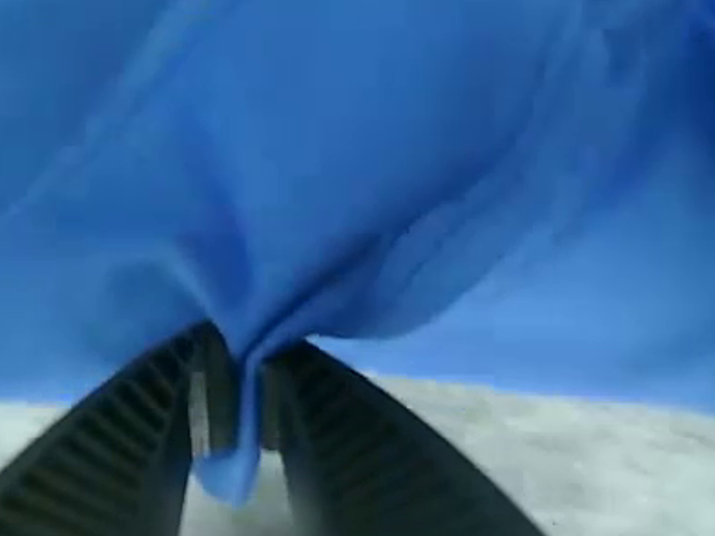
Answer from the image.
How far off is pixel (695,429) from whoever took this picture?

22.1 centimeters

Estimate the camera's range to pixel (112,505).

9.1 centimeters

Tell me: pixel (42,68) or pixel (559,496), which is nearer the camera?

pixel (42,68)

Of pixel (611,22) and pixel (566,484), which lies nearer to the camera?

pixel (611,22)

